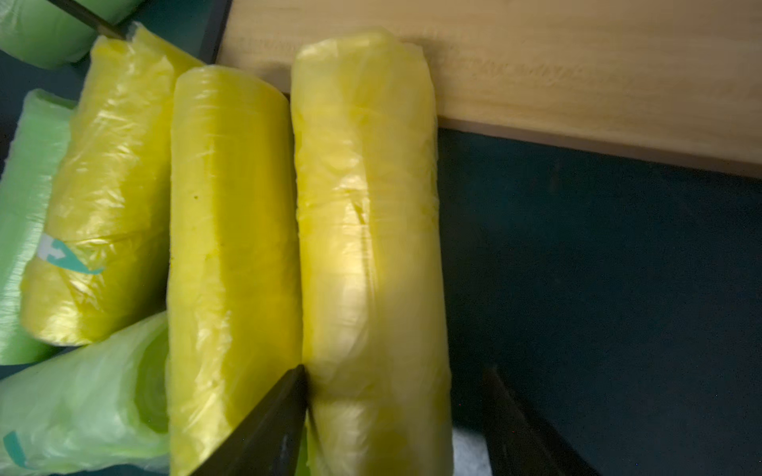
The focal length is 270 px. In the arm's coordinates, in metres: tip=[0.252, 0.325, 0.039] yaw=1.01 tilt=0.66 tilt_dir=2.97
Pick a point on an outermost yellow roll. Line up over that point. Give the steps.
Outermost yellow roll: pixel (367, 206)
Where the gripper would land: (399, 389)
Gap right in the image ~ -0.005 m
Gap up in the image ~ 0.057 m
Image right, in the arm's axes = (cos(yaw), sin(yaw)) = (cos(1.01), sin(1.01)) = (0.532, 0.847)
Image up, in the arm's axes = (-sin(yaw), cos(yaw)) = (-0.847, 0.532)
Move = gap right * image right + gap up * image up = -0.005 * (0.532, 0.847) + 0.057 * (-0.847, 0.532) = (-0.051, 0.026) m
New position = tip + move = (0.252, 0.325) + (-0.051, 0.026) = (0.201, 0.351) m
Length of the move = sqrt((-0.051)**2 + 0.026**2) = 0.057 m
Already lined up (within 0.02 m)? 0.057 >= 0.02, so no
